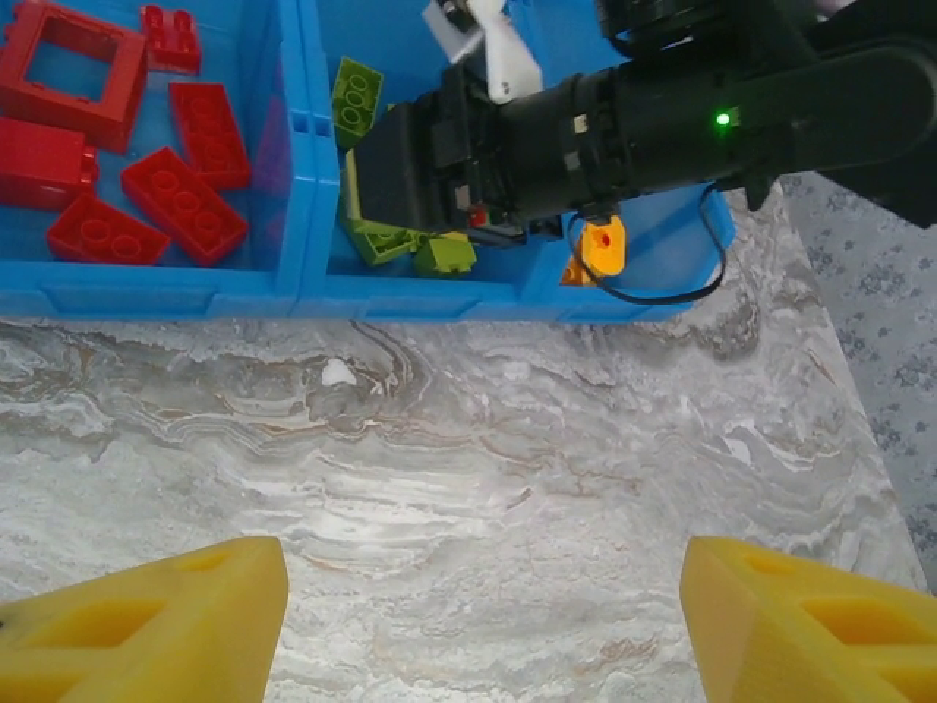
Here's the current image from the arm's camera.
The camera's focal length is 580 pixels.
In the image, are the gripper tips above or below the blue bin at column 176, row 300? Below.
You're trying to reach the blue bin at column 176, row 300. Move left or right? left
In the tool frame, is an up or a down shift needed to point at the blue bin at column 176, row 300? Down.
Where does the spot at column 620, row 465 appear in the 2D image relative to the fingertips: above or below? Above.
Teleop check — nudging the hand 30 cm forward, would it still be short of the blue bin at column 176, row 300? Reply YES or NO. NO.
